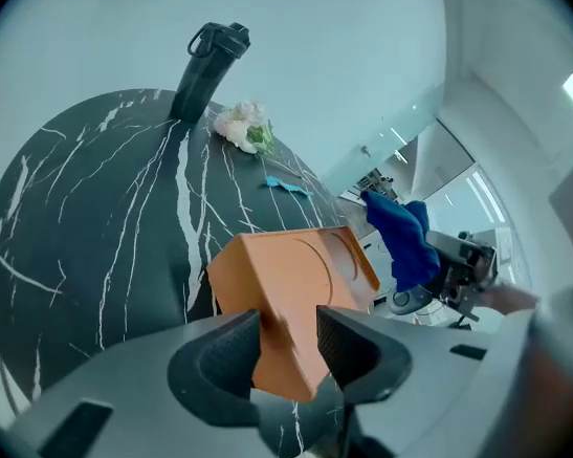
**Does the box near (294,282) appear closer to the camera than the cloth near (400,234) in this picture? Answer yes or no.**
Yes

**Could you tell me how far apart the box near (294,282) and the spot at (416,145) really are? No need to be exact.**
~359cm

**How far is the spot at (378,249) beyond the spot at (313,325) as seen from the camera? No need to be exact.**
~167cm

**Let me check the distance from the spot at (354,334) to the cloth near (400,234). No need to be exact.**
~18cm

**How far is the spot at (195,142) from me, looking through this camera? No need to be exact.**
~25cm

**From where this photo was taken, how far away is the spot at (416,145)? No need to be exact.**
~225cm

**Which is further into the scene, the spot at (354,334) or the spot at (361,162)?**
The spot at (361,162)

